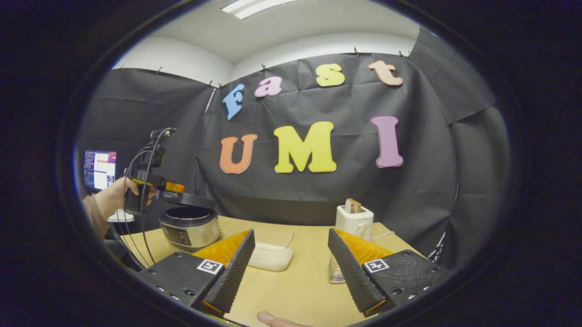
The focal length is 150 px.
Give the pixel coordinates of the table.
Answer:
(295,290)

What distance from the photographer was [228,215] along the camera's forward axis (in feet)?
3.340

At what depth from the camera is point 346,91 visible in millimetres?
714

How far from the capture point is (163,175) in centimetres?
85.7

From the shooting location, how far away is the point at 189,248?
15.03 inches

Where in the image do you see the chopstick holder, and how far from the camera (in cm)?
(335, 272), 27.5 cm

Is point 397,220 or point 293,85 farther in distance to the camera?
point 293,85

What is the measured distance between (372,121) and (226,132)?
1.018 m

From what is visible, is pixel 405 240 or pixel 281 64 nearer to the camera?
pixel 405 240

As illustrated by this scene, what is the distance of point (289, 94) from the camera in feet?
2.835

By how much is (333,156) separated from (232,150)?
696mm

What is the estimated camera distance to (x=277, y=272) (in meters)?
0.360

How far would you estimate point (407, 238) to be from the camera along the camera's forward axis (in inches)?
21.42

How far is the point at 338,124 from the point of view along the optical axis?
0.727 meters

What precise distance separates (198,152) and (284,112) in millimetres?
804

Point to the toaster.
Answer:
[354, 220]

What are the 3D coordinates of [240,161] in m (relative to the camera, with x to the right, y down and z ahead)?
(-0.315, -0.126, 0.969)

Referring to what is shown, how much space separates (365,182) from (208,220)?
72.1 centimetres

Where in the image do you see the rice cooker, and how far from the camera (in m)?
(190,226), 0.387 m

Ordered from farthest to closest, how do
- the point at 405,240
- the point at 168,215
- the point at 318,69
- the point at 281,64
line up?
1. the point at 281,64
2. the point at 318,69
3. the point at 405,240
4. the point at 168,215

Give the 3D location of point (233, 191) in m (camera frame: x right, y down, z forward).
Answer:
(-0.374, 0.113, 0.973)
